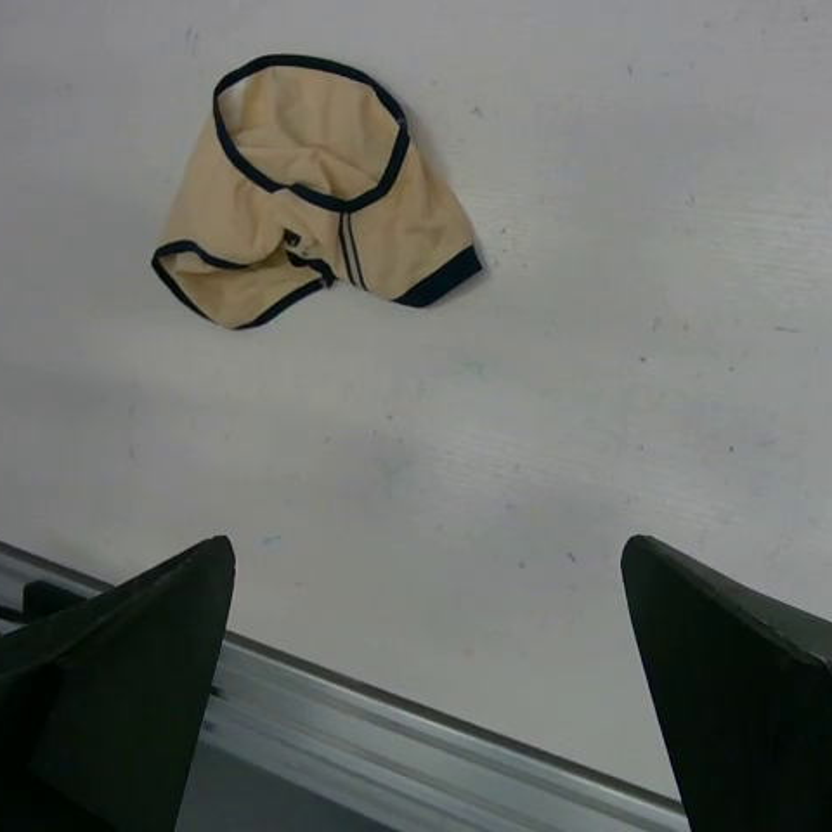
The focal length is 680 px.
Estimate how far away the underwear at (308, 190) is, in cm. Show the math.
True size ≈ 14.8 cm
Endpoints: (292, 56), (320, 288)
Apparent size = √((320 − 292)² + (288 − 56)²) = 234 px
Depth = focal length × true size / apparent size = 680 × 14.8 / 234 = 43.0 cm
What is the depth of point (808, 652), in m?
0.081
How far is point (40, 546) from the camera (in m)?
0.593
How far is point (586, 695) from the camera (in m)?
0.407
